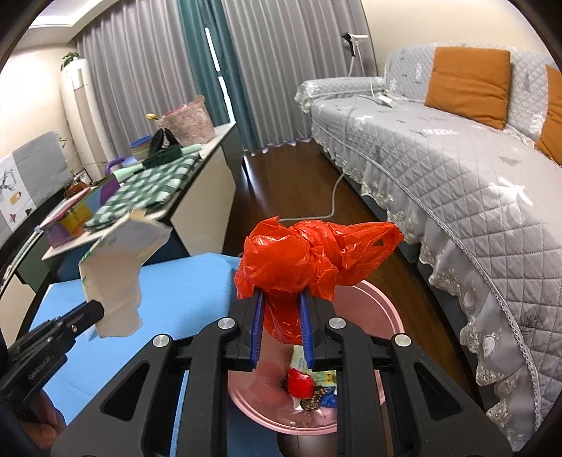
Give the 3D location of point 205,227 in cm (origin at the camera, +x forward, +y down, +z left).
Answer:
(51.1, -0.8, 18.6)

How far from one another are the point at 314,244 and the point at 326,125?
1.139 metres

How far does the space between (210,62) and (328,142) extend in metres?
1.436

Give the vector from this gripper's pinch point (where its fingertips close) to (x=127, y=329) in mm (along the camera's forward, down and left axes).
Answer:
(32, 64, 157)

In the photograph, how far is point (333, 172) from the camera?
4.200 feet

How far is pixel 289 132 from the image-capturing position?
6.567 feet

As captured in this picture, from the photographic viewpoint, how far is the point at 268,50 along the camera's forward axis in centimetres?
148.1

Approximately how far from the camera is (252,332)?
73mm

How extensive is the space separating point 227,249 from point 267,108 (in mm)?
1585

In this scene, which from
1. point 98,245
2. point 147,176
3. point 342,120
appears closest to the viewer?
point 98,245

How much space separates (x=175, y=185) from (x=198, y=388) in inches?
15.82

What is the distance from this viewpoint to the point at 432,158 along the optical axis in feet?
1.127

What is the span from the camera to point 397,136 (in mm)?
459

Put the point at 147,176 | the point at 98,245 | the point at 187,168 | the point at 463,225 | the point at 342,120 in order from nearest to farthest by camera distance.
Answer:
the point at 98,245 < the point at 463,225 < the point at 187,168 < the point at 147,176 < the point at 342,120

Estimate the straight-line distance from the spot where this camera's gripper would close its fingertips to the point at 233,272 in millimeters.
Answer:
228

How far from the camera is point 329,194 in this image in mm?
1070

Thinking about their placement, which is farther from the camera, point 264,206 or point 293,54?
point 293,54

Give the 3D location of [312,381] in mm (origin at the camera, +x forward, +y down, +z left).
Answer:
(353, 303, -63)

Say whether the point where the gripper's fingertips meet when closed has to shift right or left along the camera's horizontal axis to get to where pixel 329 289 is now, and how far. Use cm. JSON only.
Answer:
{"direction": "right", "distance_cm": 2.4}

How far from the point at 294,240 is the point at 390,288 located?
1.949 feet

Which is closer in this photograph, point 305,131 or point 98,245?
point 98,245

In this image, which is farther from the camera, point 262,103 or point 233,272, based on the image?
point 262,103

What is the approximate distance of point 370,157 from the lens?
0.644 meters

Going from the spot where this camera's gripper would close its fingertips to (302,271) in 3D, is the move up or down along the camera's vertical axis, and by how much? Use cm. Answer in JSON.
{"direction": "up", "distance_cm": 1.8}

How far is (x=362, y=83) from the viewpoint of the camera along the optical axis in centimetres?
127.4

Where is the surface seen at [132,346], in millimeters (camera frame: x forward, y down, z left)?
(235, 176, 226)

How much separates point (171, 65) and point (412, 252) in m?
2.365
